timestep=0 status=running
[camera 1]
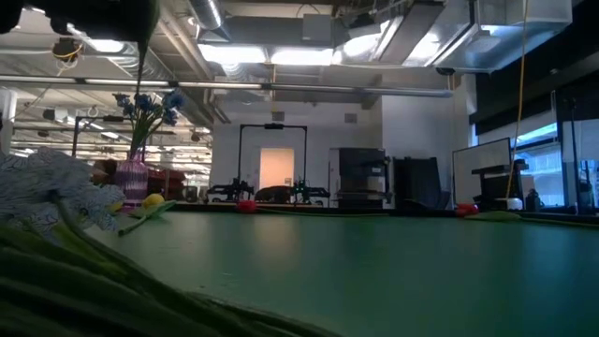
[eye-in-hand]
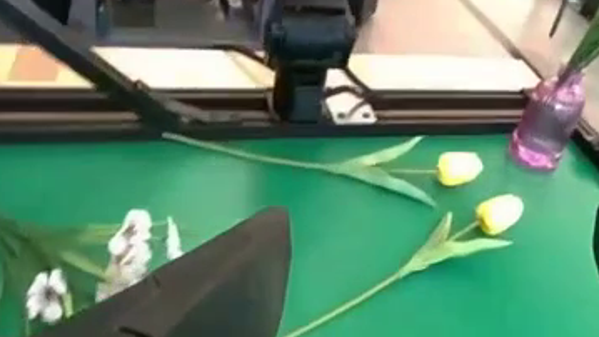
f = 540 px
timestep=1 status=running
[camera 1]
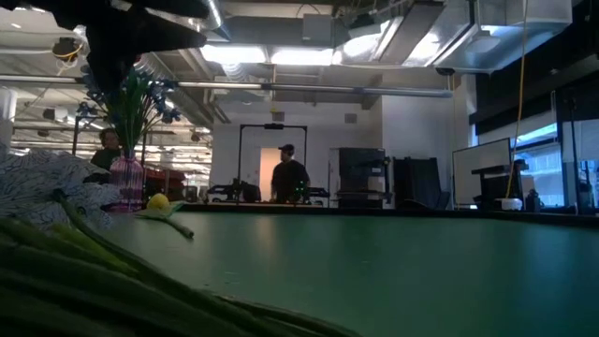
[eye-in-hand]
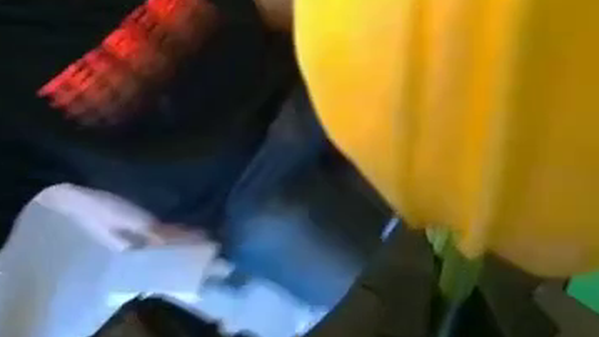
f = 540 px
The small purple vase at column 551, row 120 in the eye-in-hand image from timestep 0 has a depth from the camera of twenty-two inches.
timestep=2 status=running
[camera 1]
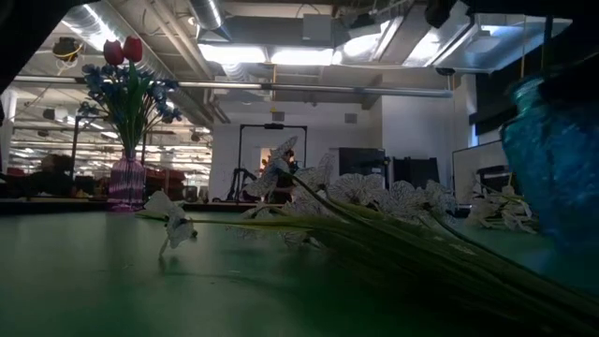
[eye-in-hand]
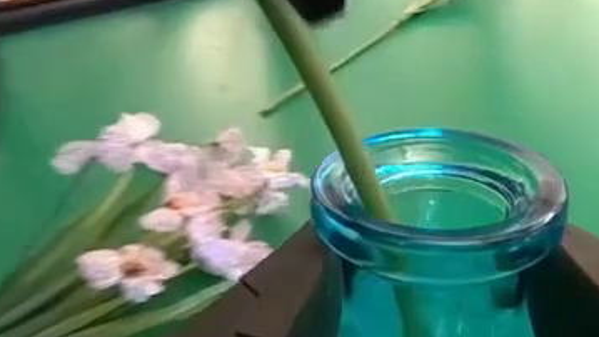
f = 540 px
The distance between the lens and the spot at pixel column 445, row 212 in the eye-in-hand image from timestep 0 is twenty-one inches.
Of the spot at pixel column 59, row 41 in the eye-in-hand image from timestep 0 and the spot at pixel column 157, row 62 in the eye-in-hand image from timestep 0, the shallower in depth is the spot at pixel column 59, row 41 in the eye-in-hand image from timestep 0.
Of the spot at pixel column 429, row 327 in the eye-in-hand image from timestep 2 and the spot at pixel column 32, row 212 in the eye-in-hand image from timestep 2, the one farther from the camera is the spot at pixel column 32, row 212 in the eye-in-hand image from timestep 2.
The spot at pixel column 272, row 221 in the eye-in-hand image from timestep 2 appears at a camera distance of eleven inches.
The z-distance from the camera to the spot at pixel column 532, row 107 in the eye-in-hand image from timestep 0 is twenty-three inches.
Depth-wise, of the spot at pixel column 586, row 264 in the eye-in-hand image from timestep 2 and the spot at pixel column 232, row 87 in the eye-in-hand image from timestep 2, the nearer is the spot at pixel column 586, row 264 in the eye-in-hand image from timestep 2.
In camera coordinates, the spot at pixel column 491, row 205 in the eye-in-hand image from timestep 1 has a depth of three inches.
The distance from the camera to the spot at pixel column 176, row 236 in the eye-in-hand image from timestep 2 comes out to eleven inches.
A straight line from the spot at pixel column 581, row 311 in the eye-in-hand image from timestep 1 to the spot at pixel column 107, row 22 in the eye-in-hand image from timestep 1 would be twenty-one inches long.
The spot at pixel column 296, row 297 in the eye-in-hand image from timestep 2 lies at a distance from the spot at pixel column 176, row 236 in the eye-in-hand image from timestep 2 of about eight inches.
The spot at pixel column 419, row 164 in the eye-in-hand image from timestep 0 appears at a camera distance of twenty-four inches.
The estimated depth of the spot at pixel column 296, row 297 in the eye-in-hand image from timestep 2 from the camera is three inches.
